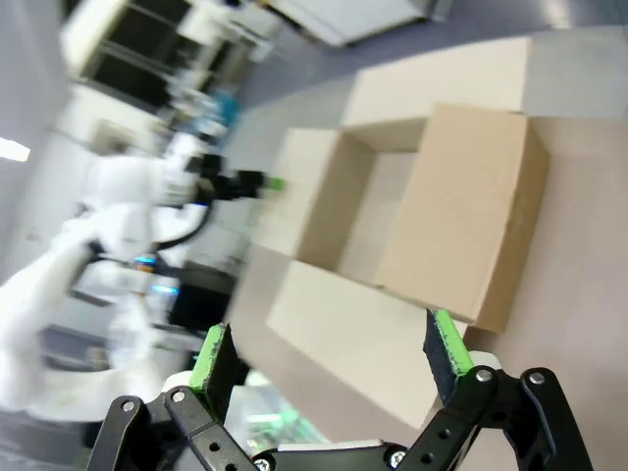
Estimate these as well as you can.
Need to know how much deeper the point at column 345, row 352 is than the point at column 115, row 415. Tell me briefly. By about 353mm.
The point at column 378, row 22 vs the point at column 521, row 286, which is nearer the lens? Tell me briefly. It looks like the point at column 521, row 286 is nearer.
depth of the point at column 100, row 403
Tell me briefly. About 582mm.
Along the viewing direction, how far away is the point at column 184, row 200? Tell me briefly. Roughly 588mm from the viewpoint.
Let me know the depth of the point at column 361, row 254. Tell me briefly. That's 633mm.
